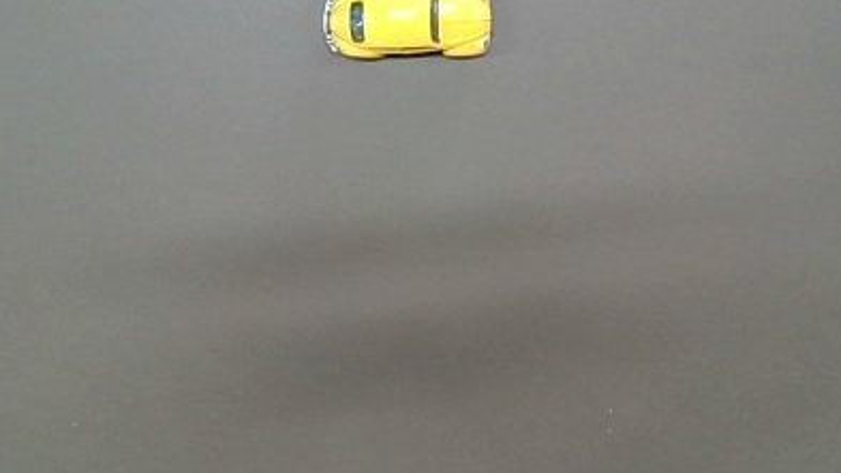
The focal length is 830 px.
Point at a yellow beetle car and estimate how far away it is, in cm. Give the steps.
Pixel: (373, 20)
Edges: (323, 23), (490, 19)
Size in the image = sqrt((490 - 323)^2 + (23 - 19)^2) = 167 px
Actual size ≈ 10.9 cm
Depth = focal length * actual size / size in the image = 830 * 10.9 / 167 = 54.2 cm
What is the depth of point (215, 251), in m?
0.583
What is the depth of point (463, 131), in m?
0.574
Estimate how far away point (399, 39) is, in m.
0.533
